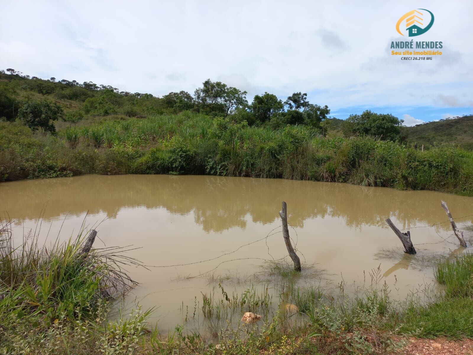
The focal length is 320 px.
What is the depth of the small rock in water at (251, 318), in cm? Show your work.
Edge pixels: (243, 315), (259, 320)
Real size ≈ 16.5 cm
Apparent size = √((259 - 243)² + (320 - 315)²) = 17 px
Depth = focal length · real size / apparent size = 320 · 16.5 / 17 = 310.6 cm
